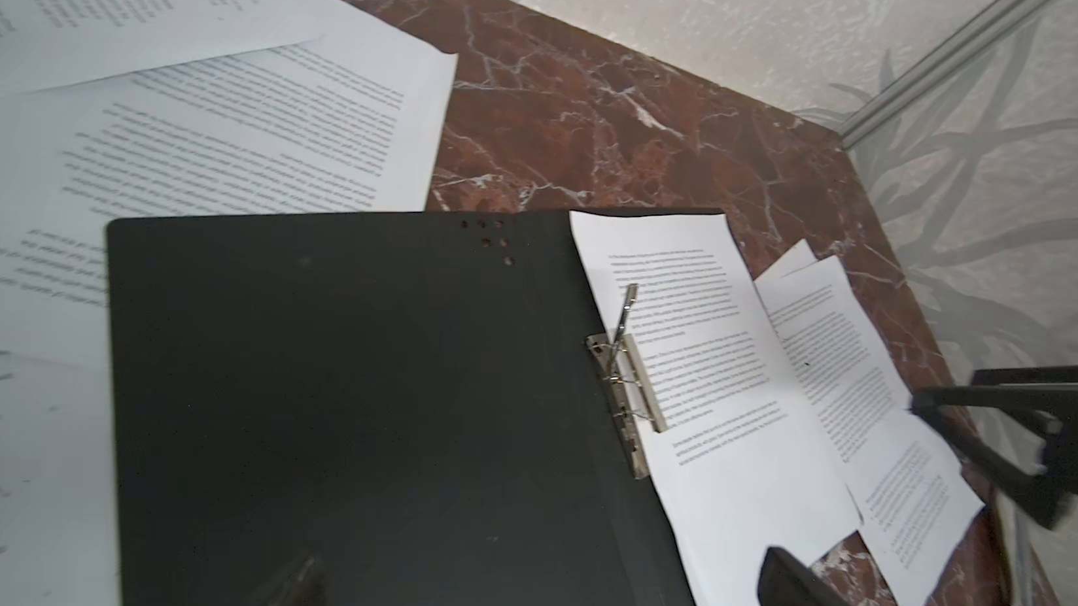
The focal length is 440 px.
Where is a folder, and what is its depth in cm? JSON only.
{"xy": [362, 389], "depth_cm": 24.7}
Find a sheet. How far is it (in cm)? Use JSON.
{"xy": [40, 10], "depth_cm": 24.6}
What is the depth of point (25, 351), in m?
0.19
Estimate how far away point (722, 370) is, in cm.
38.2
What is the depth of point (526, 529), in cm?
25.8
